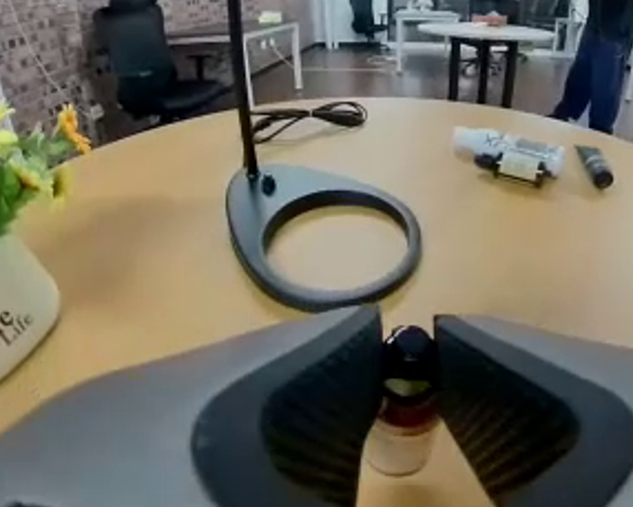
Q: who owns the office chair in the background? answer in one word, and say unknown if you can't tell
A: unknown
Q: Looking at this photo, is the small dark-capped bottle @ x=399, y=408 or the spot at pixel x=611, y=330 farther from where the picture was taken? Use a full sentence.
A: In terms of distance to the camera, between the small dark-capped bottle @ x=399, y=408 and the spot at pixel x=611, y=330 the larger belongs to the spot at pixel x=611, y=330.
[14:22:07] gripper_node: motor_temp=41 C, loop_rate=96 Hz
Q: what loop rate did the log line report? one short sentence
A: the loop rate was 96 hz.
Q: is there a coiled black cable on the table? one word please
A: yes
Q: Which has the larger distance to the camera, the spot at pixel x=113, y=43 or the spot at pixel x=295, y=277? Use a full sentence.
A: Comparing the spot at pixel x=113, y=43 with the spot at pixel x=295, y=277, the object at greater depth is the spot at pixel x=113, y=43.
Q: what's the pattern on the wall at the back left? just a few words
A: a brick-like pattern
